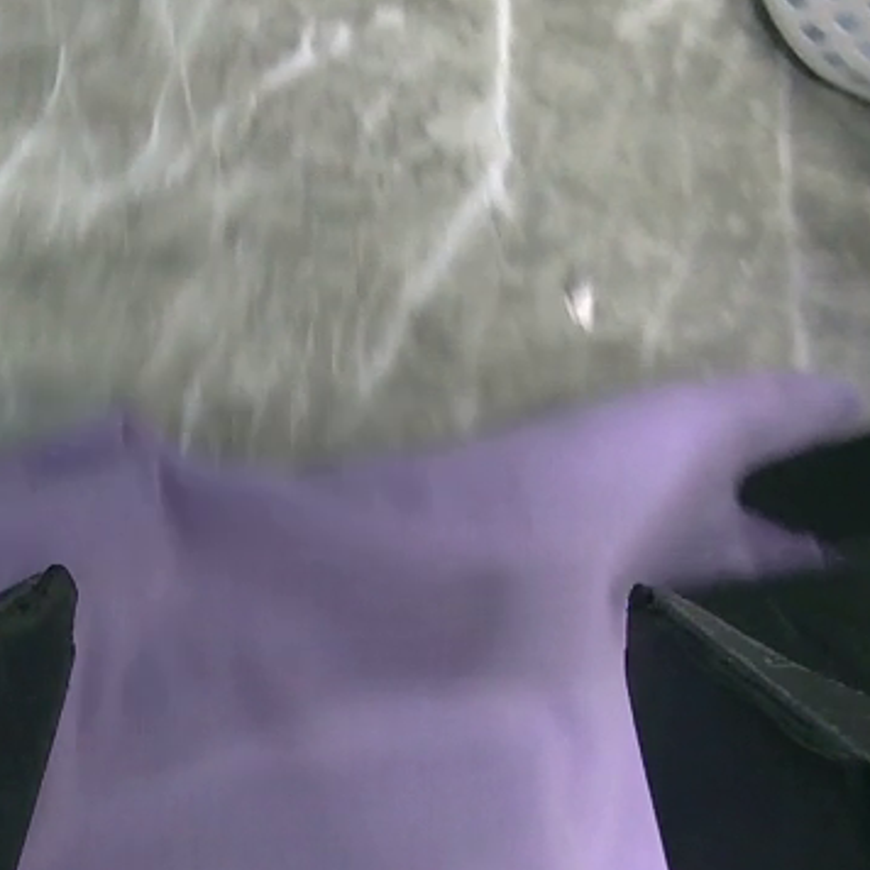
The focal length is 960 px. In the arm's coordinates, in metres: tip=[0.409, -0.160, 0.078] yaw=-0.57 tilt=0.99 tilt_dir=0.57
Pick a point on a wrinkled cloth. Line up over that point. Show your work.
Wrinkled cloth: pixel (343, 834)
Going straight down, the gripper lands at: (221, 569)
Gap right in the picture: about 0.028 m
Gap up in the picture: about -0.058 m
Picture right, in the arm's axes = (cos(yaw), sin(yaw)) = (cos(-0.57), sin(-0.57)) = (0.842, -0.540)
Picture up, in the arm's axes = (-sin(yaw), cos(yaw)) = (0.540, 0.842)
Move = gap right * picture right + gap up * picture up = 0.028 * (0.842, -0.540) + (-0.058) * (0.540, 0.842) = (-0.008, -0.064) m
Target = tip + move = (0.409, -0.160) + (-0.008, -0.064) = (0.401, -0.224) m
Distance to move = sqrt((-0.008)^2 + (-0.064)^2) = 0.064 m
Lined up before moving (within 0.02 m)? 0.064 >= 0.02, so no
